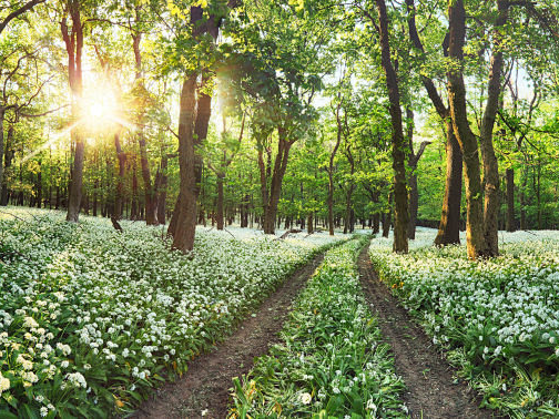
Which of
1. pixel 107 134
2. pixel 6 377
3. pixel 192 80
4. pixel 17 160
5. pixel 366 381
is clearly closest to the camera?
pixel 6 377

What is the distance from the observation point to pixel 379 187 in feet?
122

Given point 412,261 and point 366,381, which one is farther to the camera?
point 412,261

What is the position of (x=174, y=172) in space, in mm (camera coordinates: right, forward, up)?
(-12025, 38662, 4276)

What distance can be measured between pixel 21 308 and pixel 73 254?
4334 mm

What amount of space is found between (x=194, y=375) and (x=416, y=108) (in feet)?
67.7

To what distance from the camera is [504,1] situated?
1181 centimetres

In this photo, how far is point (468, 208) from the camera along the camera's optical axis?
11.9 m

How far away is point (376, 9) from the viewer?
1576 centimetres

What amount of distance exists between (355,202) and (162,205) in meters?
33.3

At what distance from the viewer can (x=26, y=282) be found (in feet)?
21.2

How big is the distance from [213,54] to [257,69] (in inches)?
50.4

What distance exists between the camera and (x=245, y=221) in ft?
170

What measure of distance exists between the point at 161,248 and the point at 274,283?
432cm

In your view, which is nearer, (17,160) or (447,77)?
(447,77)

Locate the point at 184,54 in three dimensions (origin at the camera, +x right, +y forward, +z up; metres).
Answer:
(-2.34, 8.31, 3.83)

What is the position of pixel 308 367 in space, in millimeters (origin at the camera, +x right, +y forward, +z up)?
(446, 5039, -2379)

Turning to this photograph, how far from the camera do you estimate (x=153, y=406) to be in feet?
14.6

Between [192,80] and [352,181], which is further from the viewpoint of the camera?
[352,181]

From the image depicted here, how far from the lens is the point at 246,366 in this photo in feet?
18.7

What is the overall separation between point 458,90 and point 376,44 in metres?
4.88

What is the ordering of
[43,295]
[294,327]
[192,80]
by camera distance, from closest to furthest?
[43,295]
[294,327]
[192,80]

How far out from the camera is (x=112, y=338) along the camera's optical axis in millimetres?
4764
